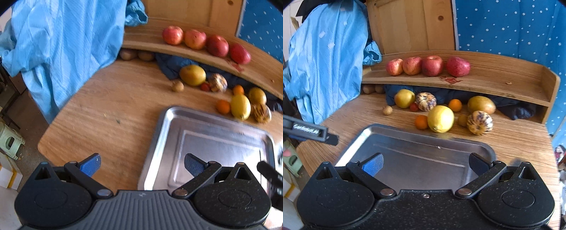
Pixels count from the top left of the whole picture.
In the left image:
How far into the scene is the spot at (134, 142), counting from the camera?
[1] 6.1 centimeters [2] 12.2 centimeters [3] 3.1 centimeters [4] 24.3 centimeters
4
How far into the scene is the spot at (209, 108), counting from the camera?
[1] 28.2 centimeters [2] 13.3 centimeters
1
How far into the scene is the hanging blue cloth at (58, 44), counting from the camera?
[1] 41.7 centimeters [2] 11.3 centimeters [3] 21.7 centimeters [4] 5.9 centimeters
3
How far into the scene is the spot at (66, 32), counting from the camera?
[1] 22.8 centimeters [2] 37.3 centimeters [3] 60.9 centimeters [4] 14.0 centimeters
1
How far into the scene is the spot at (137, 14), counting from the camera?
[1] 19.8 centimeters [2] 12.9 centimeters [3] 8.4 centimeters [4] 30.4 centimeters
4
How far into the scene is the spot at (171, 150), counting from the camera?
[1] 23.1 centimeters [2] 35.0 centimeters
1
